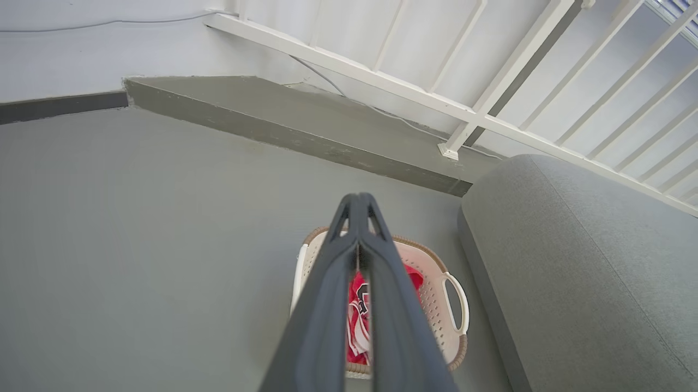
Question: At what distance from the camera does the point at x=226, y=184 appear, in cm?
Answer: about 62.2 cm

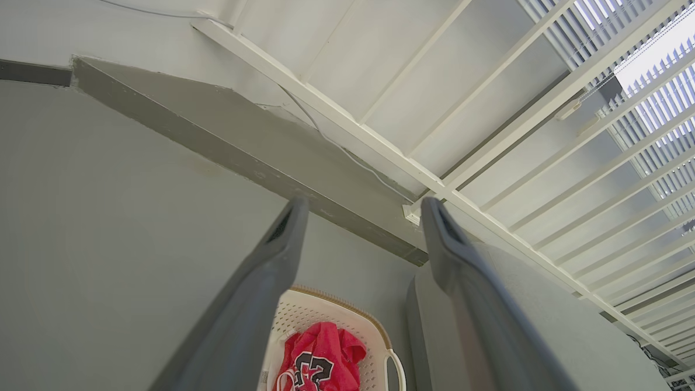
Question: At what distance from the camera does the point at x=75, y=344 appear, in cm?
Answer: about 37.2 cm

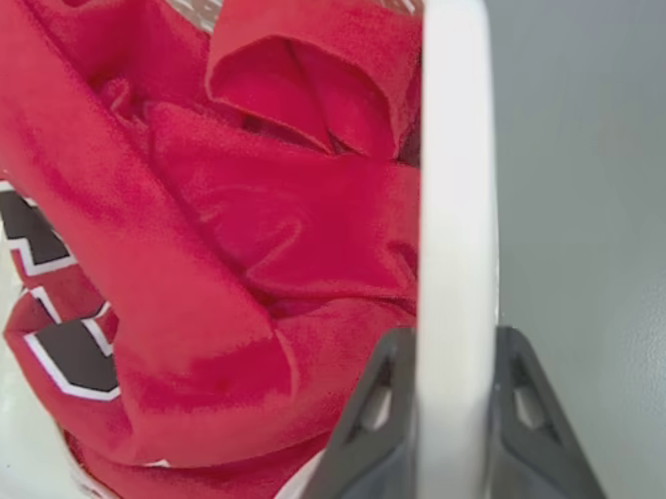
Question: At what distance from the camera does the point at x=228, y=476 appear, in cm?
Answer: about 17.9 cm

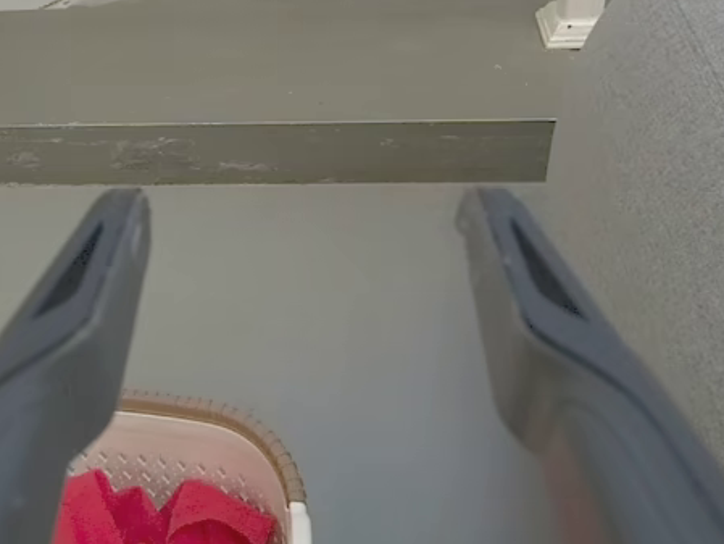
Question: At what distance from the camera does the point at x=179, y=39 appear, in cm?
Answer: about 82.2 cm

